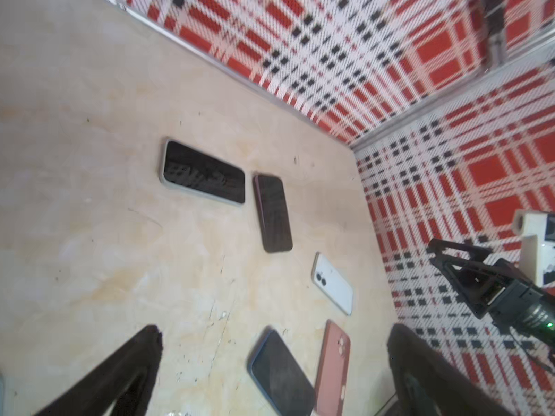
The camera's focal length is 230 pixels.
(1) Depth to the spot at pixel [269, 136], please. A rough figure will do.
Solution: 56cm
(2) Depth to the spot at pixel [319, 354], please. A rough figure will do.
Solution: 45cm
(3) Depth to the spot at pixel [23, 166], please. A rough figure will do.
Solution: 24cm
(4) Depth to the spot at pixel [152, 175], please. A rough figure will do.
Solution: 33cm
